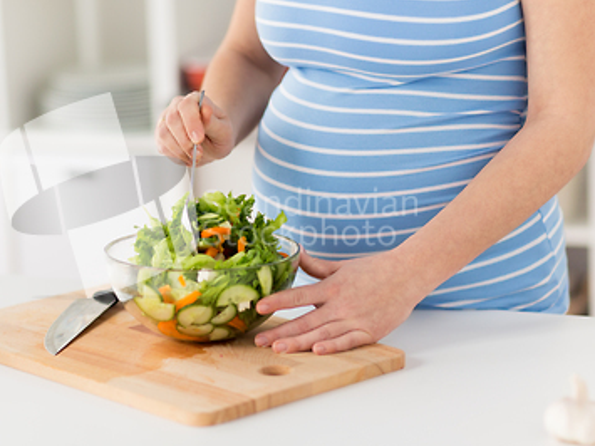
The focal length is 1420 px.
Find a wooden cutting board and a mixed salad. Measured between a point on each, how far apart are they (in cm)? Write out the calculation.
Wooden cutting board: pixel (160, 363), depth ≈ 159.8 cm
Mixed salad: pixel (212, 269), depth ≈ 158.6 cm
Gap across the image ≈ 12.1 cm
Depth gap = 159.8 − 158.6 = 1.2 cm
Total distance = √(gap across the image² + depth gap²) = √(12.1² + 1.2²) = 12.2 cm
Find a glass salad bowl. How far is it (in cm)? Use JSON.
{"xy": [198, 292], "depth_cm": 158.8}
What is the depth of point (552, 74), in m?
1.687
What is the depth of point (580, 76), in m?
1.676
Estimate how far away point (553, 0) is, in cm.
167.9
